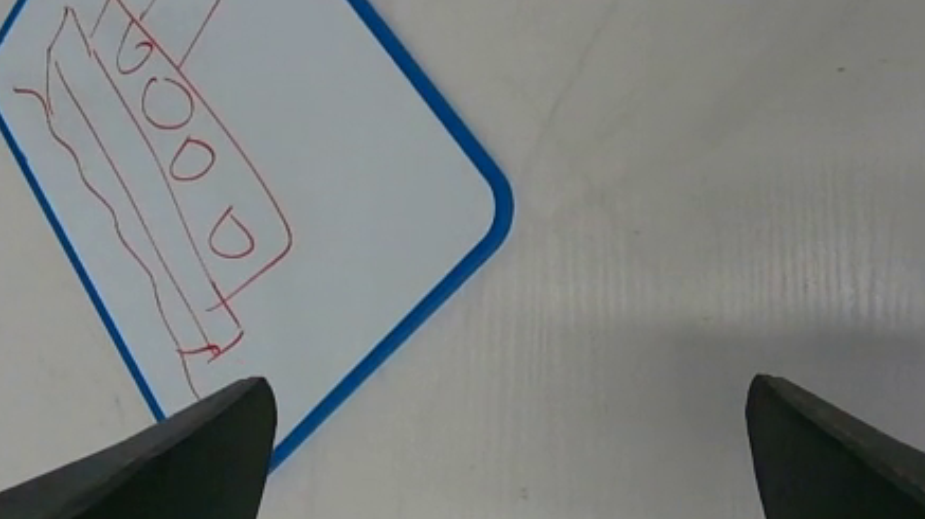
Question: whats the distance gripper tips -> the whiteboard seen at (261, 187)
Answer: 0.252 metres.

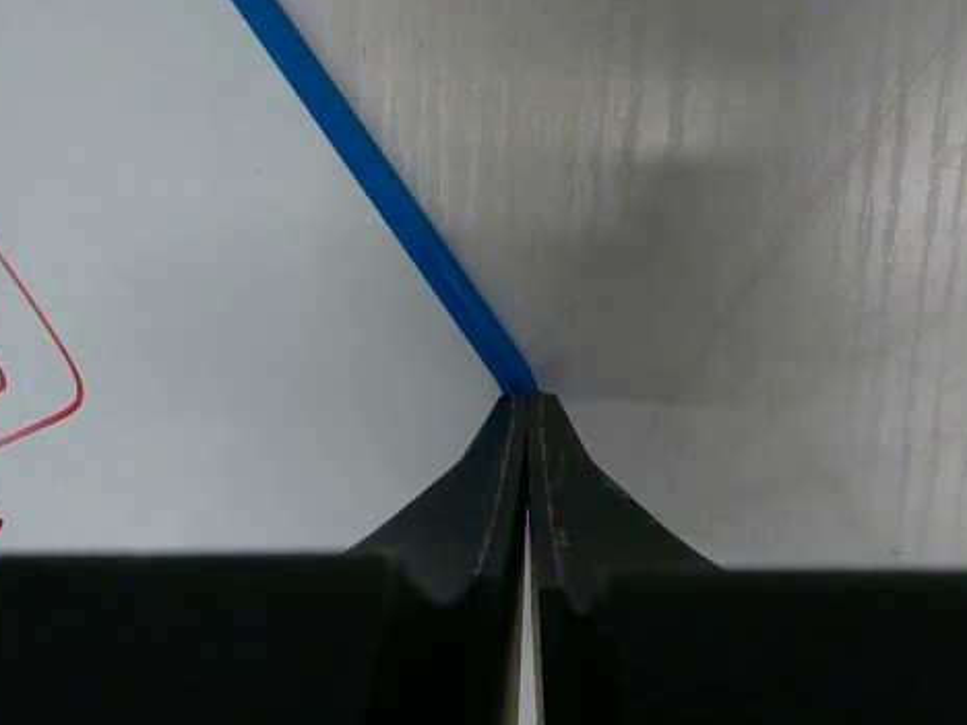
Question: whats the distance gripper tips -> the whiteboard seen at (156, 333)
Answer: 0.087 metres.

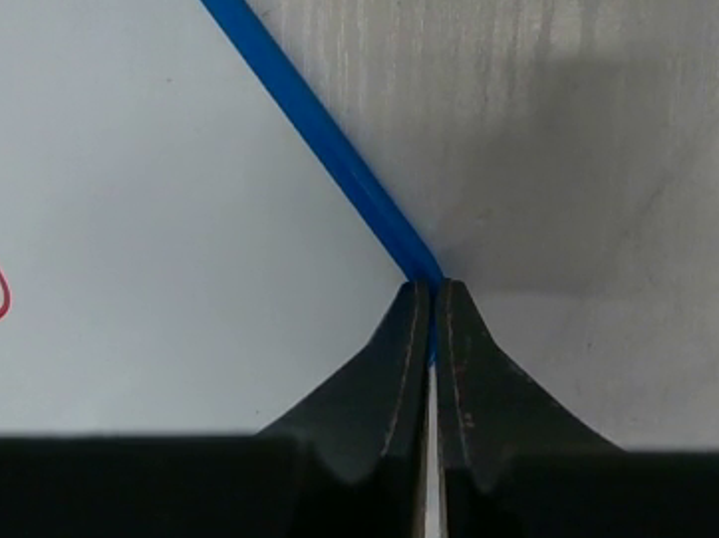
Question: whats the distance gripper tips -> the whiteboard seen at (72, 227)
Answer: 0.086 metres.

